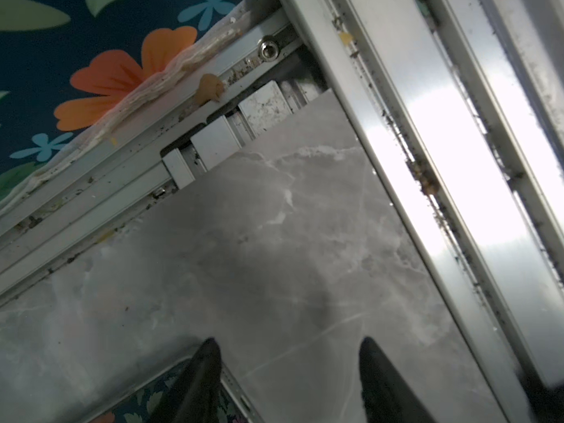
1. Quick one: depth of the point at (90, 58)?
around 13.2 centimetres
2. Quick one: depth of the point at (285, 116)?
around 13.3 centimetres
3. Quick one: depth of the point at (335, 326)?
around 13.1 centimetres
